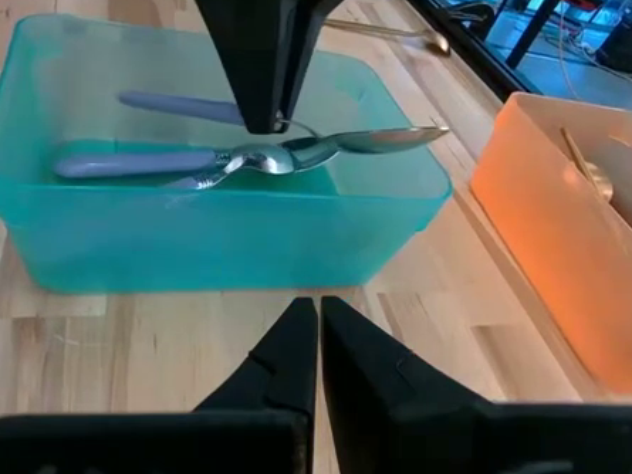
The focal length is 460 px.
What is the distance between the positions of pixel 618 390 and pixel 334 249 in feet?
0.54

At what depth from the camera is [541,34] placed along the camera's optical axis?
3.71 meters

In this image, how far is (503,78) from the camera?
0.48 m

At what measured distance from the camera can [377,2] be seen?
58.9cm

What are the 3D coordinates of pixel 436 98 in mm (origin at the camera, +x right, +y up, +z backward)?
(111, 128, -438)

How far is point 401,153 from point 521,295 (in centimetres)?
11.5

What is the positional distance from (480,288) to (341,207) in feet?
0.41

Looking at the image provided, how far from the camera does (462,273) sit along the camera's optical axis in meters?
0.28

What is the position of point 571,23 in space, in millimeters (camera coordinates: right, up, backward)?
(2020, 1701, -3830)

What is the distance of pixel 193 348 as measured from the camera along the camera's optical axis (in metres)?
0.19

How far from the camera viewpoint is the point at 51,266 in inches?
6.70

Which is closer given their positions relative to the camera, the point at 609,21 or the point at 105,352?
the point at 105,352

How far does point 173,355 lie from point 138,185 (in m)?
0.10

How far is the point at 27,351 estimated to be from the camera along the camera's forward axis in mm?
165

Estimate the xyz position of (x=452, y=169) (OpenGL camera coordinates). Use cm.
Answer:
(10.2, 5.1, -35.7)

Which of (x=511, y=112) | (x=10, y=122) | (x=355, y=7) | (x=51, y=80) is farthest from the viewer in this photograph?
(x=355, y=7)

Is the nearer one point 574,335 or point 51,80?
point 51,80

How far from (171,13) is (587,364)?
40.6cm

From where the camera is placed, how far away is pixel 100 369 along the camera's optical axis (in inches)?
6.66

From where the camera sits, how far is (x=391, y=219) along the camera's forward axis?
20.4 cm

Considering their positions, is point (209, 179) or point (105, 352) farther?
point (209, 179)

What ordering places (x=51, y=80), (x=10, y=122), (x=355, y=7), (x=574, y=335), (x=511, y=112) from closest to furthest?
(x=10, y=122), (x=51, y=80), (x=574, y=335), (x=511, y=112), (x=355, y=7)

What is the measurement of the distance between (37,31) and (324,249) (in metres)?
0.17
